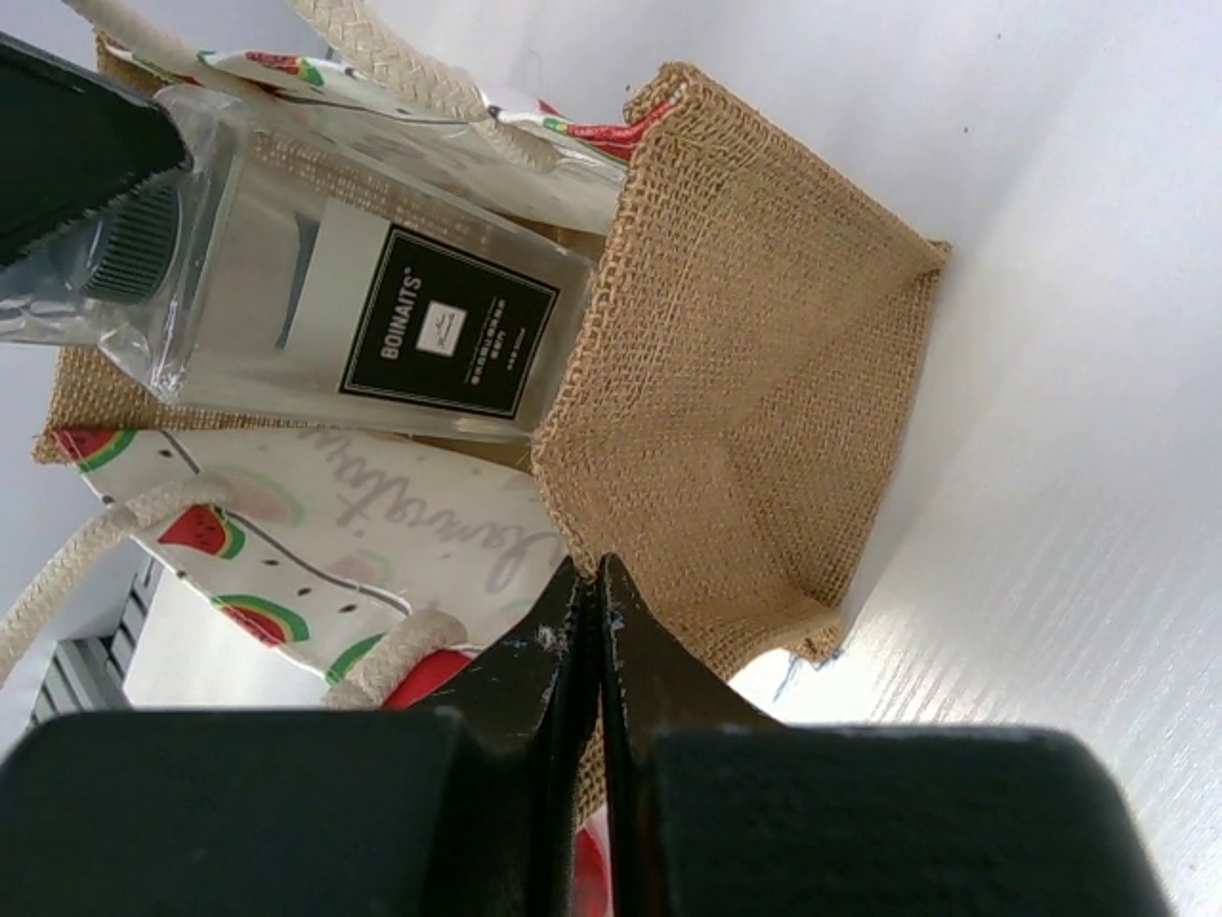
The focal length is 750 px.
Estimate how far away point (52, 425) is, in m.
0.228
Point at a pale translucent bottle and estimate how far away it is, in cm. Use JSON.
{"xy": [375, 304], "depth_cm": 20.9}
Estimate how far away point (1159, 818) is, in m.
0.194
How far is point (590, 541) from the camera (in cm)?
13.4
